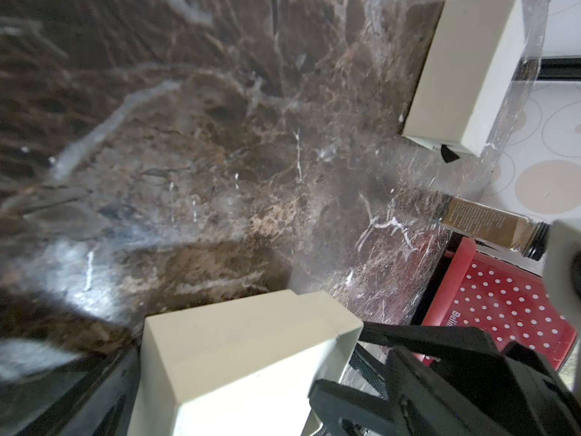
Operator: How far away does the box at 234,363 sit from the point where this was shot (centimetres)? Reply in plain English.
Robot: It's roughly 8.6 centimeters from the lens.
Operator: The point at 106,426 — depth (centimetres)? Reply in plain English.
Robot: I'd estimate 7.4 centimeters.
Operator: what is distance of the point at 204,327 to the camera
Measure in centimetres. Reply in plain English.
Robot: 9.5 centimeters from the camera.
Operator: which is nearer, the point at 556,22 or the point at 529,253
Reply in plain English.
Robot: Looks like the point at 529,253.
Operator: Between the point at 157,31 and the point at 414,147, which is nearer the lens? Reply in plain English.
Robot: That would be the point at 157,31.
